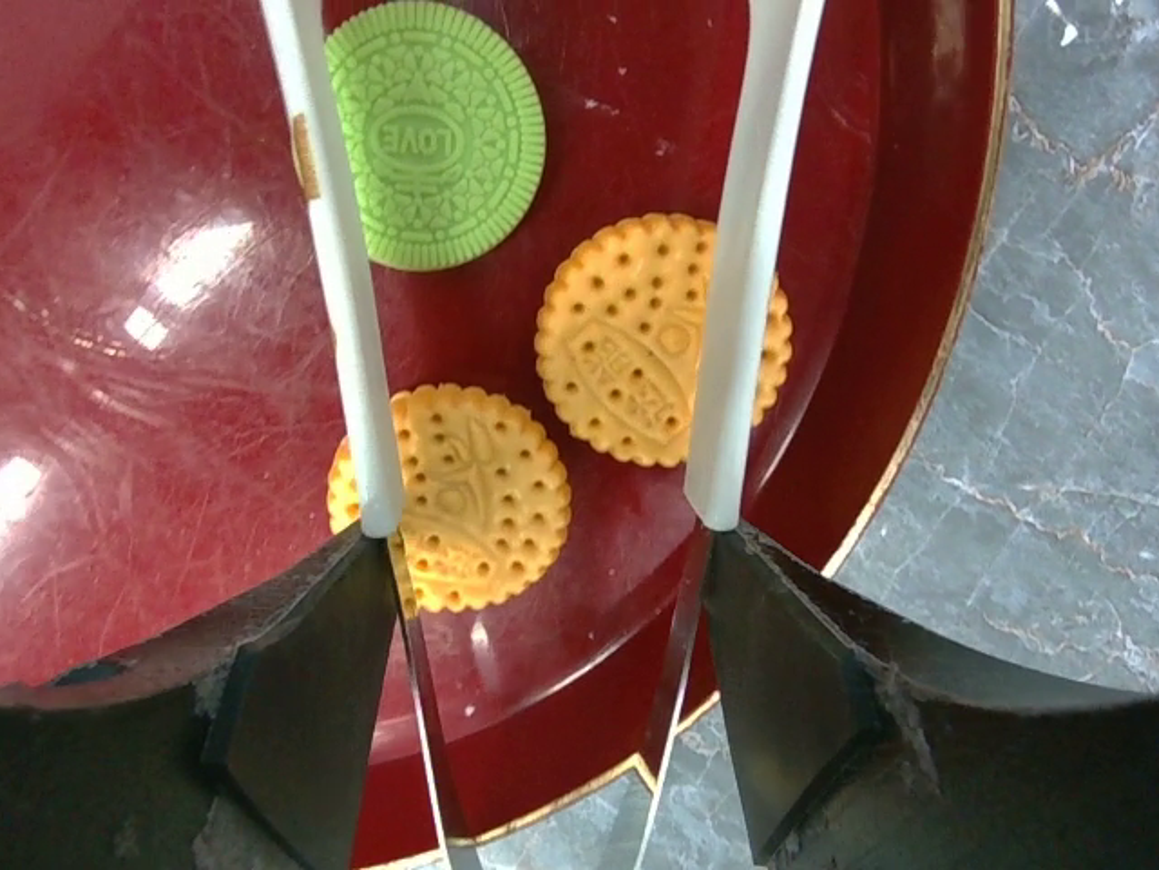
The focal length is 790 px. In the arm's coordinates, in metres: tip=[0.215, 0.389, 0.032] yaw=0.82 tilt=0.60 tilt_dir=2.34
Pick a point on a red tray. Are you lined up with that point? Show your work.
Red tray: pixel (67, 426)
Spot straight below the gripper: (548, 514)
Gap right in the image: about -0.099 m
Gap up in the image: about 0.015 m
Image right, in the arm's axes = (cos(yaw), sin(yaw)) = (cos(0.82), sin(0.82)) = (0.682, 0.731)
Image up, in the arm's axes = (-sin(yaw), cos(yaw)) = (-0.731, 0.682)
Move = gap right * image right + gap up * image up = -0.099 * (0.682, 0.731) + 0.015 * (-0.731, 0.682) = (-0.078, -0.062) m
Target = tip + move = (0.215, 0.389) + (-0.078, -0.062) = (0.137, 0.327) m
Distance to move = sqrt((-0.078)^2 + (-0.062)^2) = 0.100 m
Lined up (within 0.02 m)? 0.100 >= 0.02, so no
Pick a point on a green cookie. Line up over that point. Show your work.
Green cookie: pixel (430, 80)
Spot straight below the gripper: (548, 514)
Gap right in the image: about -0.020 m
Gap up in the image: about 0.079 m
Image right, in the arm's axes = (cos(yaw), sin(yaw)) = (cos(0.82), sin(0.82)) = (0.682, 0.731)
Image up, in the arm's axes = (-sin(yaw), cos(yaw)) = (-0.731, 0.682)
Move = gap right * image right + gap up * image up = -0.020 * (0.682, 0.731) + 0.079 * (-0.731, 0.682) = (-0.071, 0.039) m
Target = tip + move = (0.215, 0.389) + (-0.071, 0.039) = (0.144, 0.428) m
Distance to move = sqrt((-0.071)^2 + 0.039^2) = 0.081 m
Lined up already (within 0.02 m)? 0.081 >= 0.02, so no
